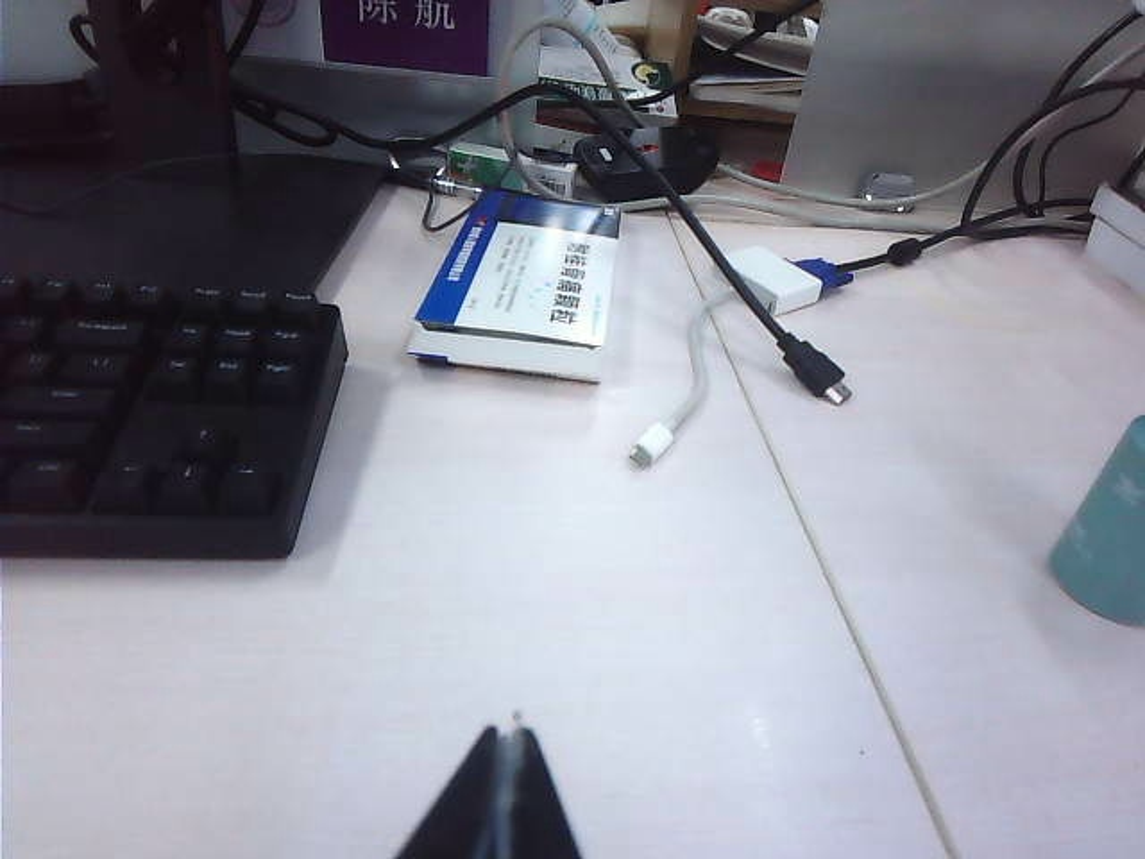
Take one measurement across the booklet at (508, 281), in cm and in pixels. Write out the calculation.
Physical size ≈ 9.7 cm
Edge pixels: (437, 271), (611, 297)
Size in pixels = √((611 - 437)² + (297 - 271)²) = 176 px
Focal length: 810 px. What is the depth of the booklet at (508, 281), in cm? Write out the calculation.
Depth = focal length · physical size / size in pixels = 810 · 9.7 / 176 = 44.6 cm
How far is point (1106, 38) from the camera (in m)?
0.55
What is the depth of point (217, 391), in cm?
30.9
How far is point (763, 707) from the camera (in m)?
0.27
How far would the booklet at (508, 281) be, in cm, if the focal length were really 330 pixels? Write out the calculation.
Depth = focal length · physical size / size in pixels = 330 · 9.7 / 176 = 18.2 cm
